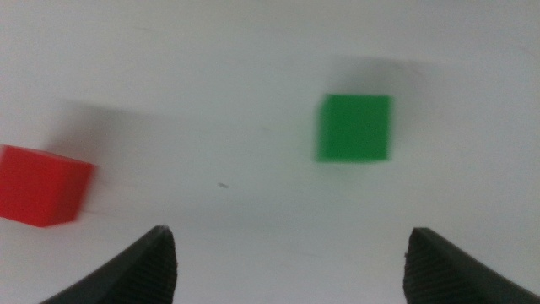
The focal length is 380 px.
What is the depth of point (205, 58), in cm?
33.9
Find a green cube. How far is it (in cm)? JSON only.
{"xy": [354, 127], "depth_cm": 29.4}
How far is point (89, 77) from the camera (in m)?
0.334
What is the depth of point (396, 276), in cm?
33.2
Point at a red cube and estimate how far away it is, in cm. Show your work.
Location: (42, 186)
Endpoints: (31, 226), (50, 153)
Size in the image = √((50 − 31)² + (226 − 153)²) = 75 px
Real size ≈ 5.2 cm
Depth = focal length × real size ÷ size in the image = 380 × 5.2 ÷ 75 = 26.3 cm
